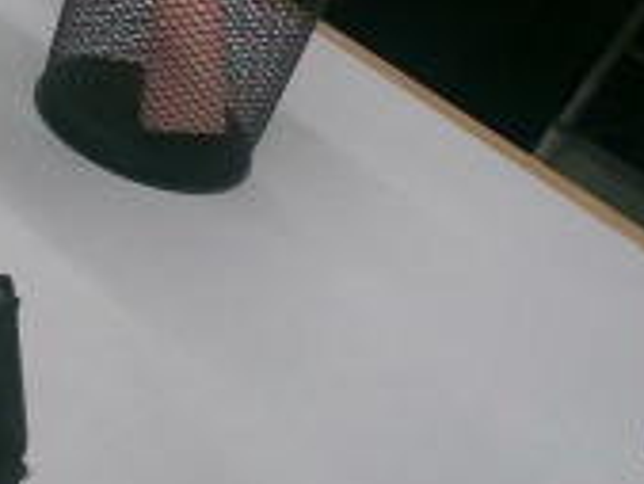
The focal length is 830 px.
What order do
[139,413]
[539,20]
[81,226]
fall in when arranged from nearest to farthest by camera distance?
1. [139,413]
2. [81,226]
3. [539,20]

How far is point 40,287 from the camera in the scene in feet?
0.698

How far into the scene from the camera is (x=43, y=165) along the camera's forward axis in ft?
0.850

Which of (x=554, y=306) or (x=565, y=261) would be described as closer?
(x=554, y=306)

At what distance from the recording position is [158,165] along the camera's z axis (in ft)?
0.904

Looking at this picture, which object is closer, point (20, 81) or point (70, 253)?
point (70, 253)

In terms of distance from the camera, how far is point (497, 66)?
175.9cm

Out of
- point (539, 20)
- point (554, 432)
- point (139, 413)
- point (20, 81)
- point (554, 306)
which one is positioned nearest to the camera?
point (139, 413)

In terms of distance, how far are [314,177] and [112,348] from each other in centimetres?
15.1

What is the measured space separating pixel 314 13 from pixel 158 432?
14.9 centimetres

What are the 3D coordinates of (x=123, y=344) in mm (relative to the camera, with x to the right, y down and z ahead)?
(-51, 26, 209)

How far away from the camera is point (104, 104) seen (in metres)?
0.266

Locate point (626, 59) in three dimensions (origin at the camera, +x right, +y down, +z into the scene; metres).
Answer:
(0.591, -0.355, 1.661)

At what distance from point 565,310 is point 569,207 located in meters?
0.121

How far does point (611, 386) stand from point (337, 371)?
12.2 cm

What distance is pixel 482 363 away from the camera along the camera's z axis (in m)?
0.280

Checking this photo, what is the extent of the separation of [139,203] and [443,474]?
0.126m

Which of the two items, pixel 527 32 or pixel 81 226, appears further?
pixel 527 32

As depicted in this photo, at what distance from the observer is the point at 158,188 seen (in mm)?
278

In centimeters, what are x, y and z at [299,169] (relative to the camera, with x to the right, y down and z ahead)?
(-1.0, -2.9, 34.0)

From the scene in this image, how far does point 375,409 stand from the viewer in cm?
23.4

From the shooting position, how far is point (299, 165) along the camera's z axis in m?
0.342

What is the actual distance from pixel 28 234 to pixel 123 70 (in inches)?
2.52
